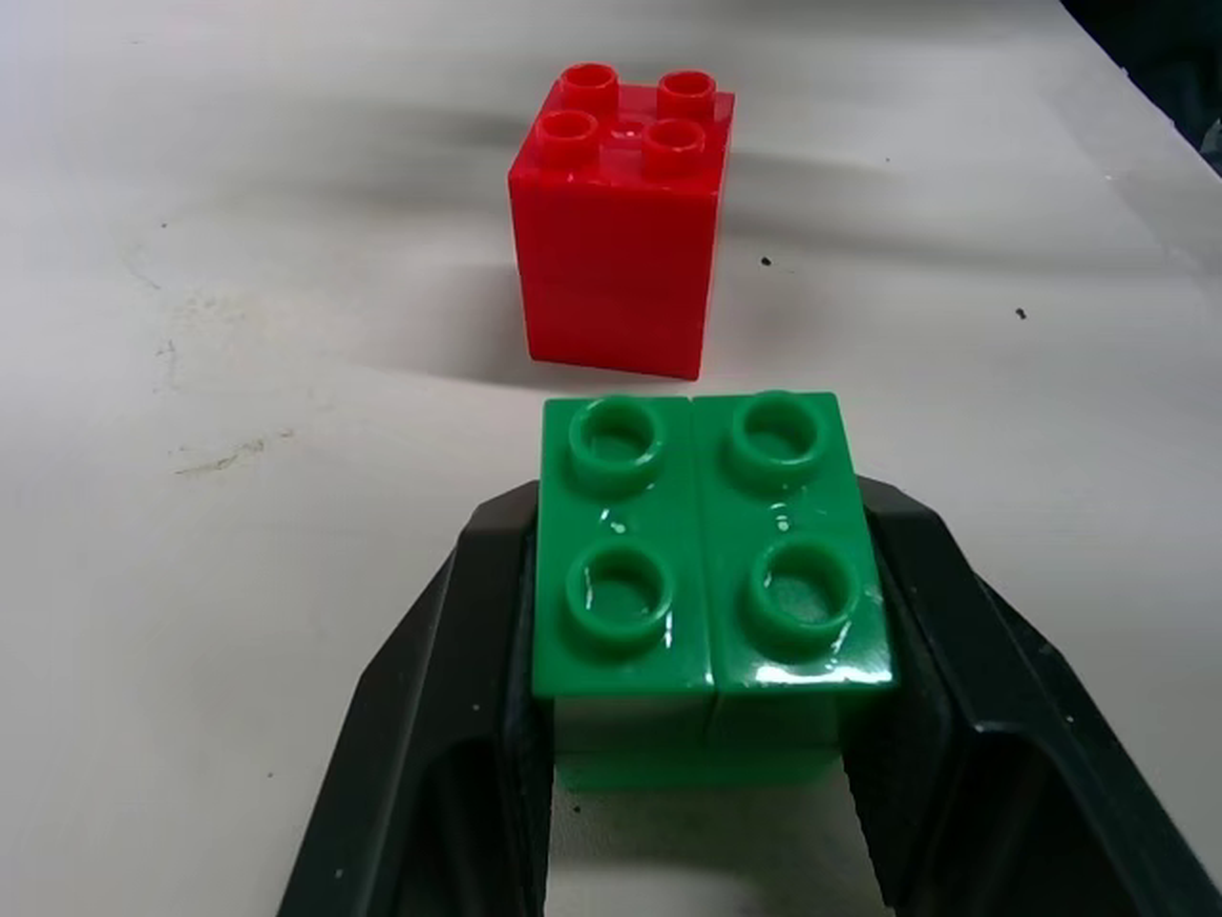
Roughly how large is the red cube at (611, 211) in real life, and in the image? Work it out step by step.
Physical size ≈ 4.7 cm
Opposite edges: (592, 366), (628, 84)
Size in the image = √((628 - 592)² + (366 - 84)²) = 284 px
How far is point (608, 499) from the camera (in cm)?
7.4
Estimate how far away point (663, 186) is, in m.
0.108
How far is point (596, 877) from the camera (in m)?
0.079
